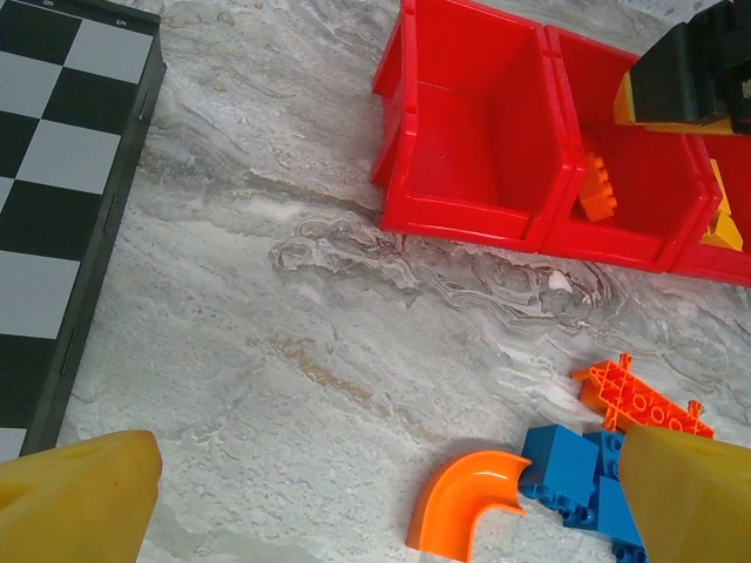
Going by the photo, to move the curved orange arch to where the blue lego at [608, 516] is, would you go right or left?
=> right
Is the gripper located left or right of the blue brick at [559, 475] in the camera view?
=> left
